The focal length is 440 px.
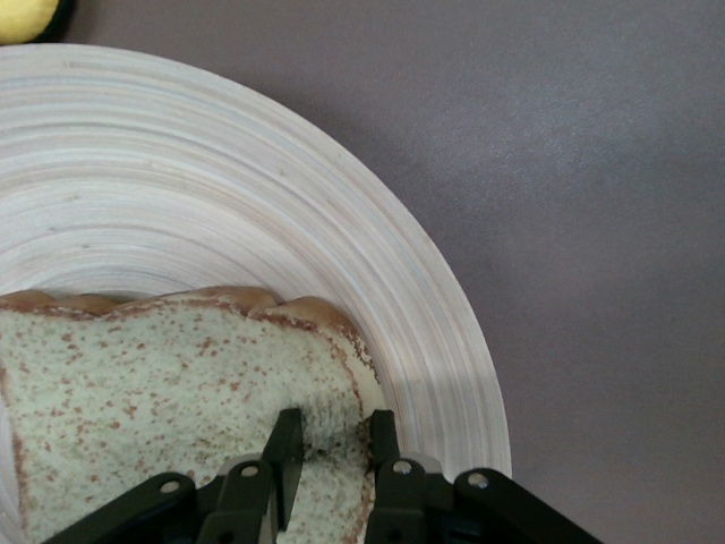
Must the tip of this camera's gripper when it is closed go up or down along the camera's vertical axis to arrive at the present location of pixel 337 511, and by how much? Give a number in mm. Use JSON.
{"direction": "down", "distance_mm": 25}

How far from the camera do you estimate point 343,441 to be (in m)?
0.152

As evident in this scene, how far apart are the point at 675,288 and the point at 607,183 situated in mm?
54

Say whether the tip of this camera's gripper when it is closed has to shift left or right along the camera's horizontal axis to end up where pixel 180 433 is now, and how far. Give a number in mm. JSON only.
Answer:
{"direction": "left", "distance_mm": 55}

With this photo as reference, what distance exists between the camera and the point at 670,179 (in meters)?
0.181

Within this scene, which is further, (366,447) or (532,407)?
(532,407)

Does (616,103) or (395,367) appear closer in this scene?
(395,367)

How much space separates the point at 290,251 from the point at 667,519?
0.205 m

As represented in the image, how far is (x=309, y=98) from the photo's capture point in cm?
17.8

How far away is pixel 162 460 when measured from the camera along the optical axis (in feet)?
0.519

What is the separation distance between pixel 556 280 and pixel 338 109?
11.6 cm

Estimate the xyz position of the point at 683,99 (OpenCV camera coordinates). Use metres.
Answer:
(0.130, -0.071, 0.178)

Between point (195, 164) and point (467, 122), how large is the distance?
10.7 cm

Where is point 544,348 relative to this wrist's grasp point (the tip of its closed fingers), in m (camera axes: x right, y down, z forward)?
(0.088, -0.028, 0.024)

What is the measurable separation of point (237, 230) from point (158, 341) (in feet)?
0.155

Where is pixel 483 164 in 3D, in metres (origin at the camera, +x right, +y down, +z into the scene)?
(0.049, -0.045, 0.181)

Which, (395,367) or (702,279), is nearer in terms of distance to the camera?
(395,367)

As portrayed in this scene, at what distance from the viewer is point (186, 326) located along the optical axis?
0.493ft

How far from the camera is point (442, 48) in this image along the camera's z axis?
17.6cm

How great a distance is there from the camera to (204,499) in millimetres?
112

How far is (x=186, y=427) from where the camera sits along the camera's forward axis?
155mm

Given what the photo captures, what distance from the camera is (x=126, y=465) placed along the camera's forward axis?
15.9cm

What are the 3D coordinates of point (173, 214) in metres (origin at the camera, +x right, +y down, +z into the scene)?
(-0.070, -0.022, 0.159)

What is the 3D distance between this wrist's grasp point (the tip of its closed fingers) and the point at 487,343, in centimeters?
7.4

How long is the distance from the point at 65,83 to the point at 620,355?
235mm
